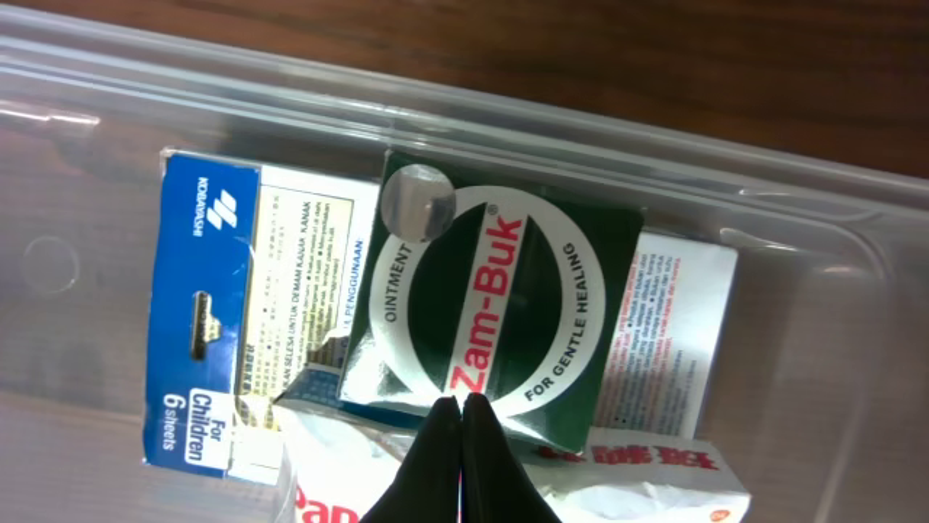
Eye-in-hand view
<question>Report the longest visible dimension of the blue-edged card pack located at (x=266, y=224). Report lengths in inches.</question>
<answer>3.9 in, roughly.</answer>
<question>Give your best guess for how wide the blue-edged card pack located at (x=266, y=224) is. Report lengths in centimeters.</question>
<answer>Around 5.4 cm, I'd say.</answer>
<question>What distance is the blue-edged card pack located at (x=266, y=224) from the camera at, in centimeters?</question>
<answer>The depth is 13.6 cm.</answer>
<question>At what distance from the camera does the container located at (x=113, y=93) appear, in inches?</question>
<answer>Close to 6.4 in.</answer>
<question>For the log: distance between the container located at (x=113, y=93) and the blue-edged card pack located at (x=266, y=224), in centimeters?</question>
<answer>roughly 8.4 cm</answer>
